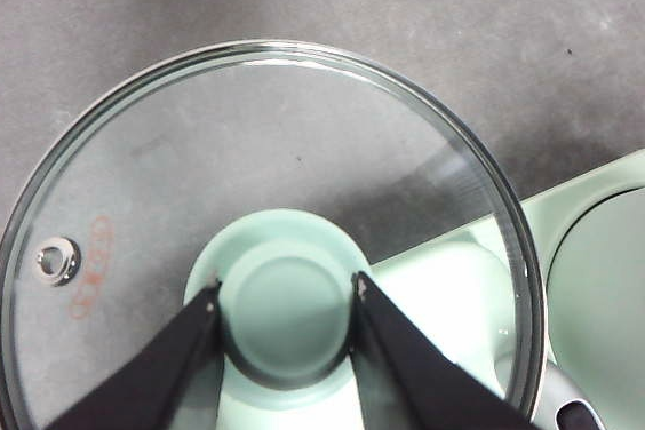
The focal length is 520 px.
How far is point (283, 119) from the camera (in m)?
0.37
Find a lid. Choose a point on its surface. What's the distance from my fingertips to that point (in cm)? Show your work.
Where the fingertips would meet: at (291, 293), depth ≈ 12.3 cm
Lid: at (227, 133), depth ≈ 36.4 cm
Forward = object depth - fingertip depth = 36.4 - 12.3 = 24.1 cm
Right of the fingertips ≈ -4.4 cm
Down from the fingertips ≈ -5.5 cm
Straight-line distance = √(forward² + right² + down²) = √(24.1² + (-4.4)² + (-5.5)²) = 25.1 cm
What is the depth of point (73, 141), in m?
0.15
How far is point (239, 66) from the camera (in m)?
0.17
